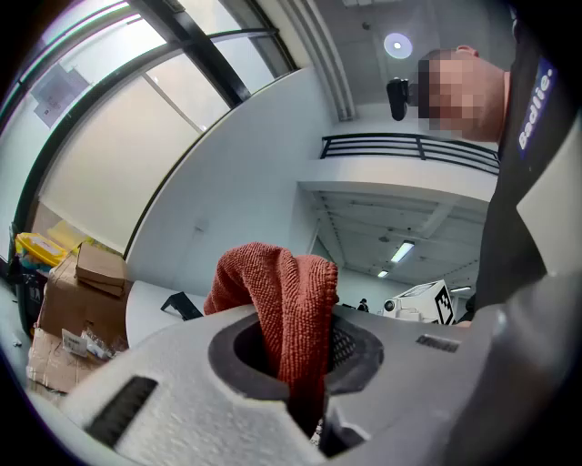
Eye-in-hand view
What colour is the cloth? The cloth is reddish-orange.
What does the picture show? A wide-angle view of a bright indoor space, with a textured cloth draped in a dark-rimmed opening, cardboard boxes on the left and a person on the right.
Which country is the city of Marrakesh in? Morocco
Which one is less deep in the scene, the cloth near (283, 309) or the spot at pixel (267, 178)? Format: JSON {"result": "cloth near (283, 309)"}
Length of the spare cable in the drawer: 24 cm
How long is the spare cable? The spare cable is 24 cm long.
